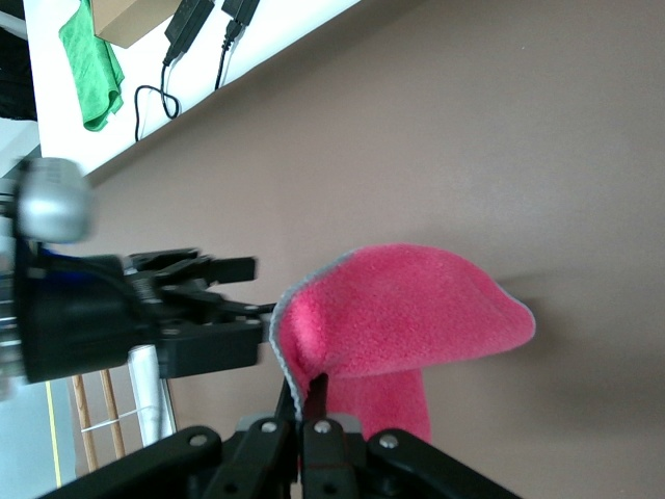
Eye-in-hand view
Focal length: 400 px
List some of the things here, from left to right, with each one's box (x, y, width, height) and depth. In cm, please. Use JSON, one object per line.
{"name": "green cloth", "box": [59, 0, 66, 131], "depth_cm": 94.2}
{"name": "wooden pole", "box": [72, 375, 27, 97], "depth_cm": 81.1}
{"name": "wooden pole", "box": [100, 369, 26, 89], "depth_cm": 81.8}

